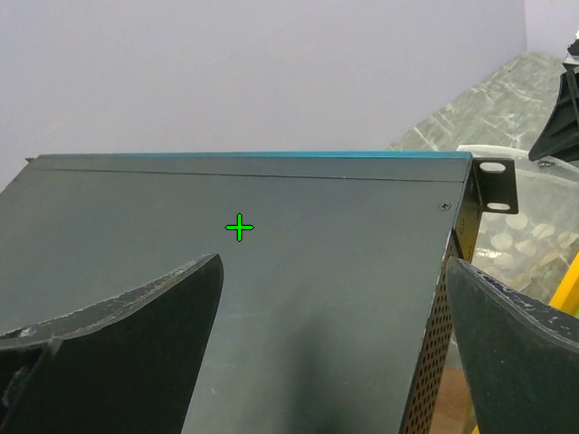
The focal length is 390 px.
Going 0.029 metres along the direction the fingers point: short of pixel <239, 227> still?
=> Yes
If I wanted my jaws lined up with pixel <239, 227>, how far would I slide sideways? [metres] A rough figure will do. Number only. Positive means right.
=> -0.06
